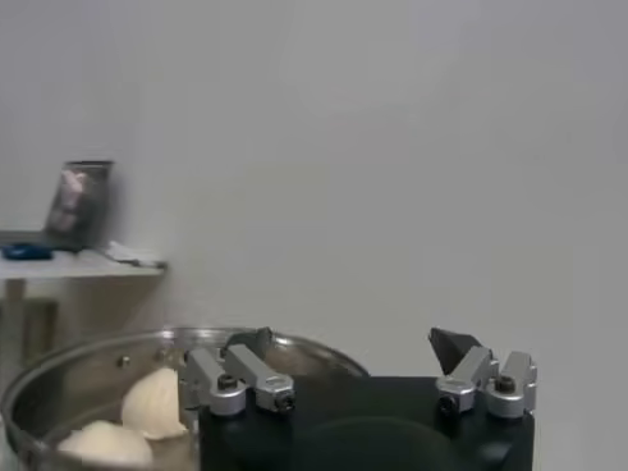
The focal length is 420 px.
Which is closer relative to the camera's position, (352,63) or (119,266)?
(352,63)

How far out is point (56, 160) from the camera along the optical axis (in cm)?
145.5

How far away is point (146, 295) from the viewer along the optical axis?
1076 mm

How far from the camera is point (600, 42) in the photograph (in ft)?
1.442

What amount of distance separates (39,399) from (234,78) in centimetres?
69.2

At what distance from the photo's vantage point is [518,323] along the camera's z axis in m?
0.480

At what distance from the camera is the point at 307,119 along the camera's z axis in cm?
73.4

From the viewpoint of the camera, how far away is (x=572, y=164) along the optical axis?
1.478ft

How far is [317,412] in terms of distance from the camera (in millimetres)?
144

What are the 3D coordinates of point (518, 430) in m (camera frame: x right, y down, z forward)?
(0.069, 0.066, 0.137)

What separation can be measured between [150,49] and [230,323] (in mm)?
761

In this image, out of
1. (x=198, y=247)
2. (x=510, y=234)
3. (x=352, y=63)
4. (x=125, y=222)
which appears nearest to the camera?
(x=510, y=234)

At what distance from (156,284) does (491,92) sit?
861 millimetres

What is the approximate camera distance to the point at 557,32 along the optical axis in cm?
47.0

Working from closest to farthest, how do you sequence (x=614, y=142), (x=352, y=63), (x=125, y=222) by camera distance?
(x=614, y=142)
(x=352, y=63)
(x=125, y=222)

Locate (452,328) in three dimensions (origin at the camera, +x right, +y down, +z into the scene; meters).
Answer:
(0.180, 0.121, 0.536)

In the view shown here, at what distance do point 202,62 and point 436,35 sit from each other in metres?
0.580

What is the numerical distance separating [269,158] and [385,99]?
26.3 centimetres

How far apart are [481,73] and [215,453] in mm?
542

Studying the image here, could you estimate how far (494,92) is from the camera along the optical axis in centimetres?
51.5

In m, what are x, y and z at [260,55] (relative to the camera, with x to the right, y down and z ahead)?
(-0.105, -0.353, 0.827)

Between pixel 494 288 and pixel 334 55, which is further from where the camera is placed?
pixel 334 55

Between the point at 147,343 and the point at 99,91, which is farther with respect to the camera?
the point at 99,91
